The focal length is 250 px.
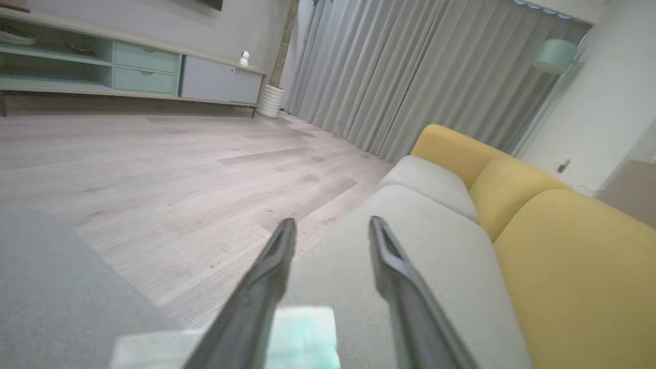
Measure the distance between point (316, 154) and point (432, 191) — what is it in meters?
1.359

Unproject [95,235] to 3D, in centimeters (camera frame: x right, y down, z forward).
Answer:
(-78.1, 10.1, 82.2)

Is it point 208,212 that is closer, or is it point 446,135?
point 208,212

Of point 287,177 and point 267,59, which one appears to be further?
point 267,59

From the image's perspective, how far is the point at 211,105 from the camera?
8.769 feet

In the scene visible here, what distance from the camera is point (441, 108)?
116.19 inches

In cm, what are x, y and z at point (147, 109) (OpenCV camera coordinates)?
(-141.2, -74.9, 193.6)

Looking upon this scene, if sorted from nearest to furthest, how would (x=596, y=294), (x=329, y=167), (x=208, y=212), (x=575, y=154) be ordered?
1. (x=596, y=294)
2. (x=208, y=212)
3. (x=575, y=154)
4. (x=329, y=167)

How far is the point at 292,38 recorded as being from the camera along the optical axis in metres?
3.062

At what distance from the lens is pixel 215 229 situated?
1.056m

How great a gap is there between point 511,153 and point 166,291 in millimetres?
3331

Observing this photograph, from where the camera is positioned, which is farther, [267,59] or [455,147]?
[267,59]

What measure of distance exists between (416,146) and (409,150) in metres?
0.721

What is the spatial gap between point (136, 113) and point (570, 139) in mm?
3052

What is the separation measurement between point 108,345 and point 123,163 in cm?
127.4

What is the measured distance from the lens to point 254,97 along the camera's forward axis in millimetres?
2655

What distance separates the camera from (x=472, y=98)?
2798mm

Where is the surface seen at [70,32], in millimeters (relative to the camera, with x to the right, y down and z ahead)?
(-1507, -1012, 1373)

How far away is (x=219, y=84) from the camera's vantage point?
218.5 cm

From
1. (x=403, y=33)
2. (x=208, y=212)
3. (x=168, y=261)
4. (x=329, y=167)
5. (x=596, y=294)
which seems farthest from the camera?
(x=403, y=33)

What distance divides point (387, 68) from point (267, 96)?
1.496 meters

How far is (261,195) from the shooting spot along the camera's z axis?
1434mm

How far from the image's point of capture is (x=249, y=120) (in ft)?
8.742
